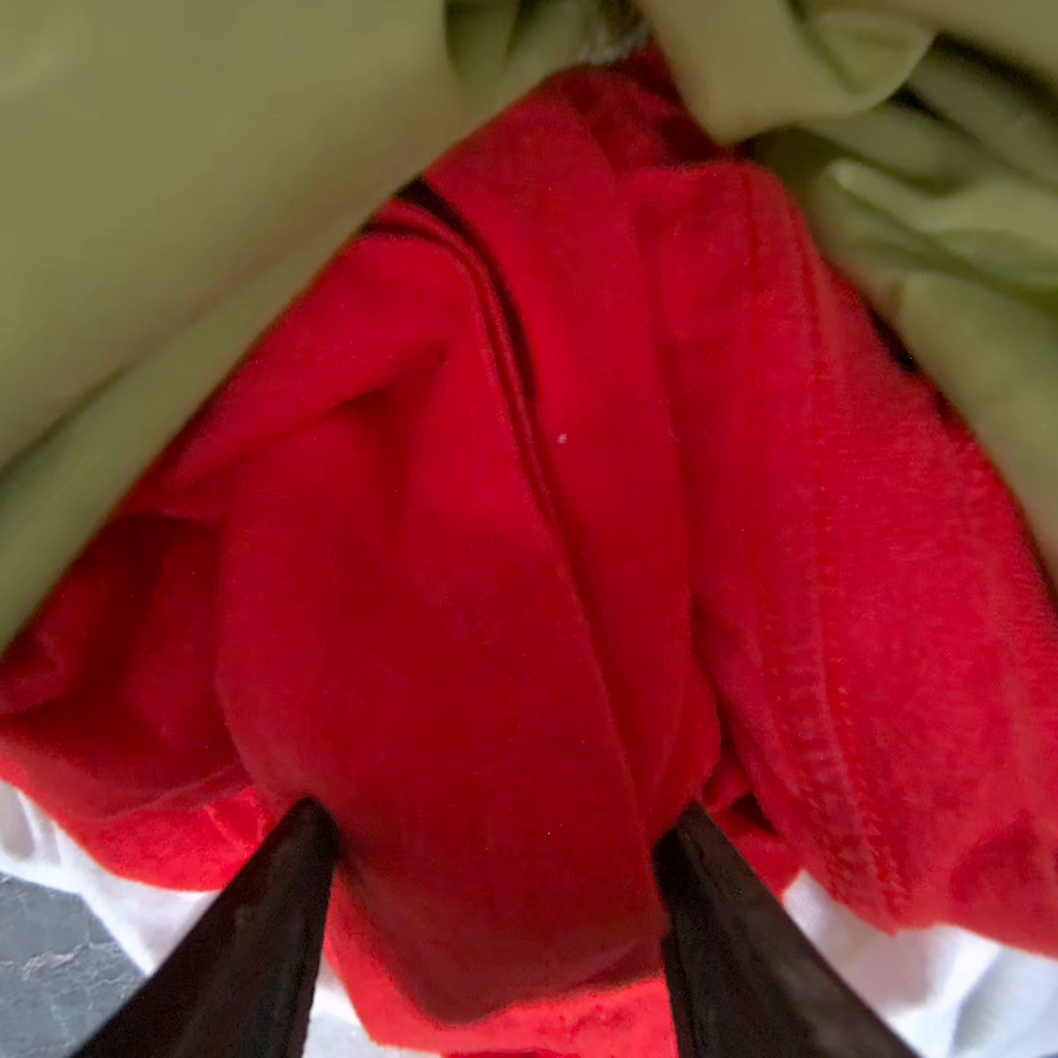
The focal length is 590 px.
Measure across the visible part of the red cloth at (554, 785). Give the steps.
Physical size ~ 12.5 cm
Endpoints: (355, 1004), (923, 380)
Size in pixels = sqrt((923 - 355)**2 + (1004 - 380)**2) = 844 px
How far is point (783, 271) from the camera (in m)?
0.074
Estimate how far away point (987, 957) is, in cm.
10.3
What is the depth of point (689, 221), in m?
0.076
